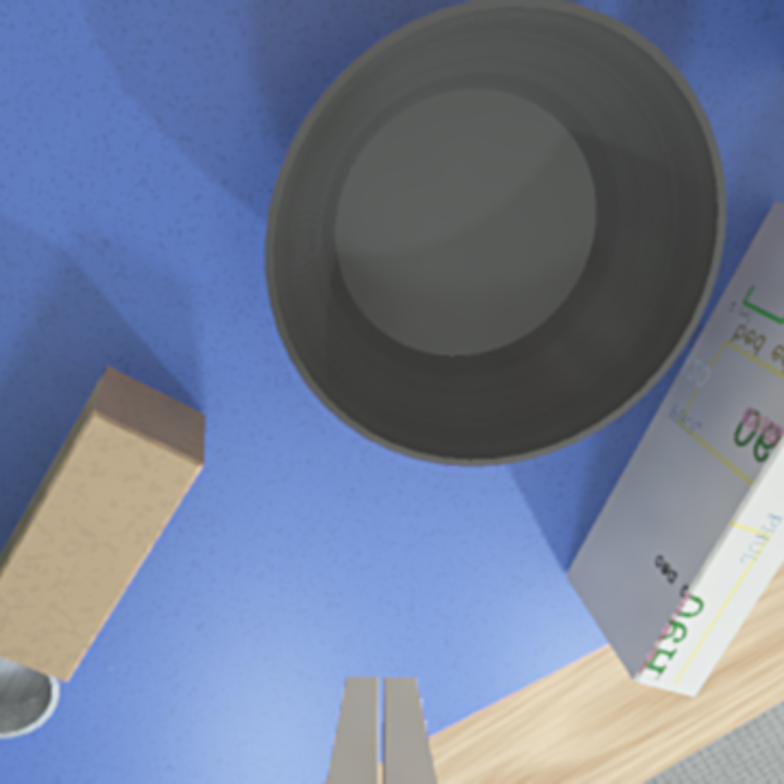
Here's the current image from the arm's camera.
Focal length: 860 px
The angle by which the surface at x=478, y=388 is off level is 55 degrees.
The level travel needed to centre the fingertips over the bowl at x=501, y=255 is 7 cm.
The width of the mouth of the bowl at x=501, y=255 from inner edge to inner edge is 9 cm.
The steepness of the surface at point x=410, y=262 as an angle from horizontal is 0 degrees.
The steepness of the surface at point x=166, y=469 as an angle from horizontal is 0 degrees.
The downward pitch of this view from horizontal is 65 degrees.
